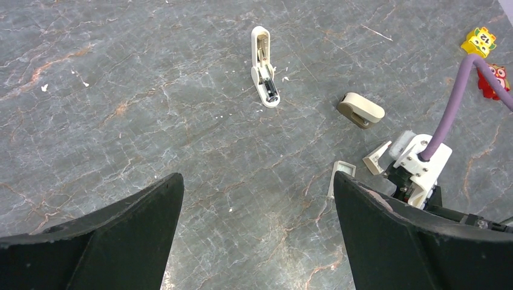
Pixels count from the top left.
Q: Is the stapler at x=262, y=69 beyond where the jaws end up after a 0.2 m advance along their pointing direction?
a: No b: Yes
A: b
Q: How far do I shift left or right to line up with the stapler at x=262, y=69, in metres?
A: 0.007 m right
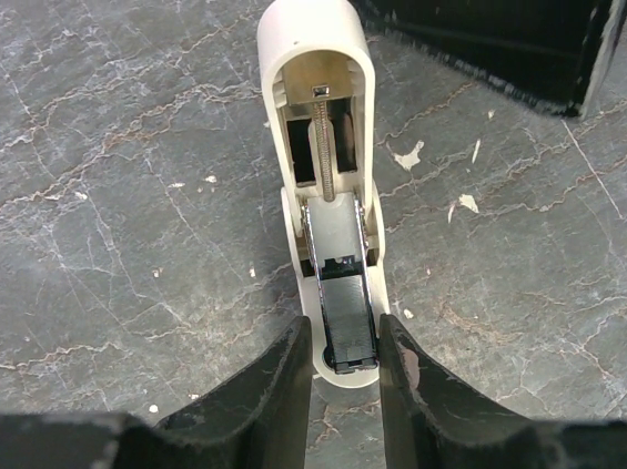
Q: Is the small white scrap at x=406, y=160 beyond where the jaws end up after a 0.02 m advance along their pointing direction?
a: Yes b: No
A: a
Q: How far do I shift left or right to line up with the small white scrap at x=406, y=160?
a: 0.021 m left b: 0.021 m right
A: b
